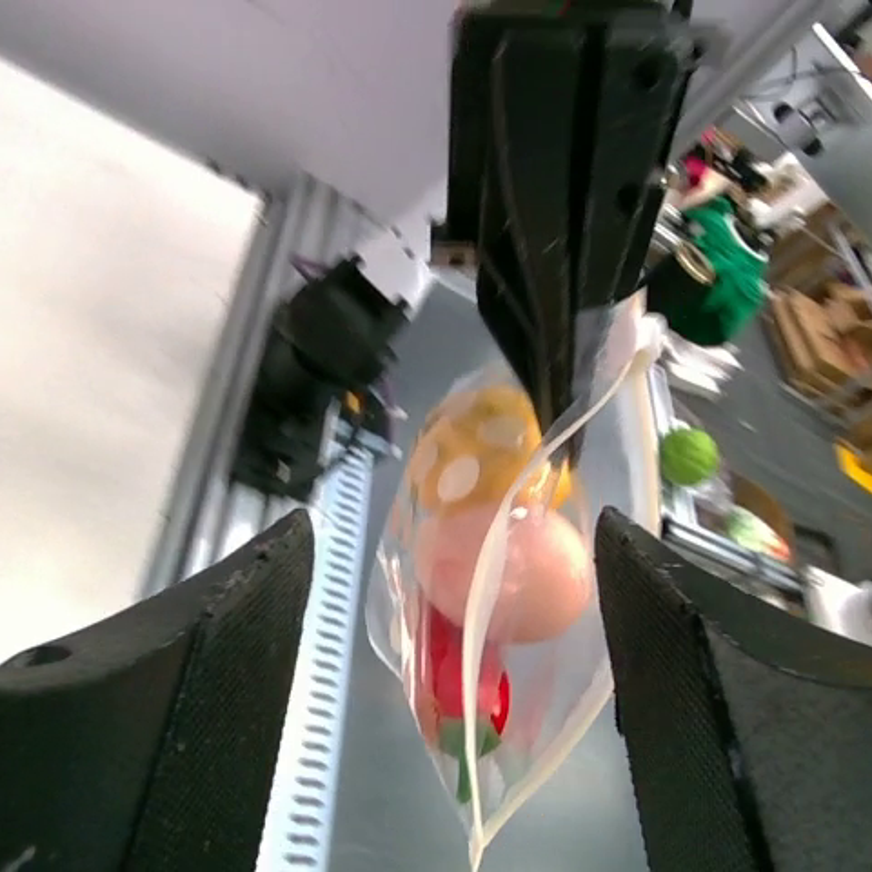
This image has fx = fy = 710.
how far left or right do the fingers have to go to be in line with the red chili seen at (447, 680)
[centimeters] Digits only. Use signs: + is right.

-0.2

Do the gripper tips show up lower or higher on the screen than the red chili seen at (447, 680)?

higher

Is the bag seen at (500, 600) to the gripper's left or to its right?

right

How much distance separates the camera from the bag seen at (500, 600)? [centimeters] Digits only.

21.4

